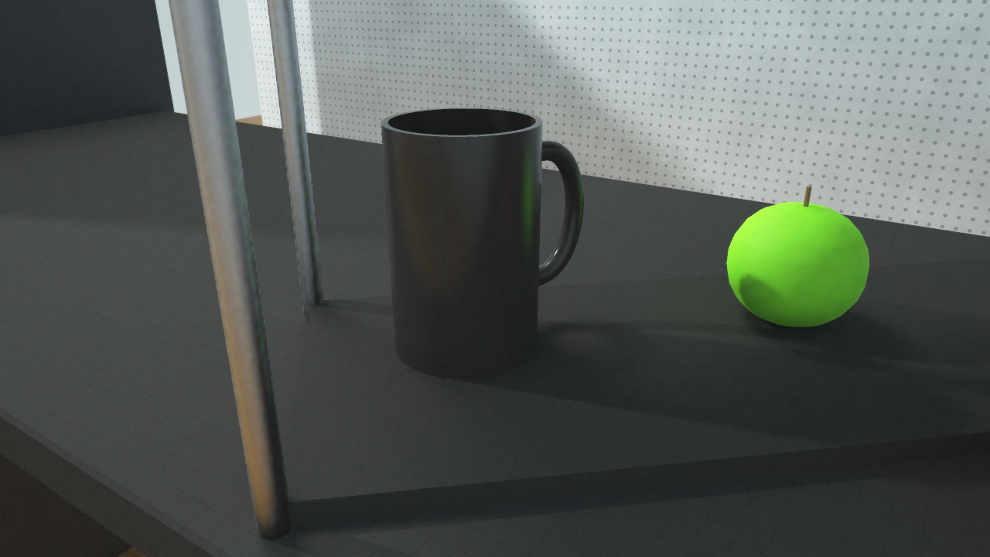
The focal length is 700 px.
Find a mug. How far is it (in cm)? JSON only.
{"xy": [471, 236], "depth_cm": 29.8}
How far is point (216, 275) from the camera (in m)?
0.208
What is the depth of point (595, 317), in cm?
38.5
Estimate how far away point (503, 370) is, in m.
0.329
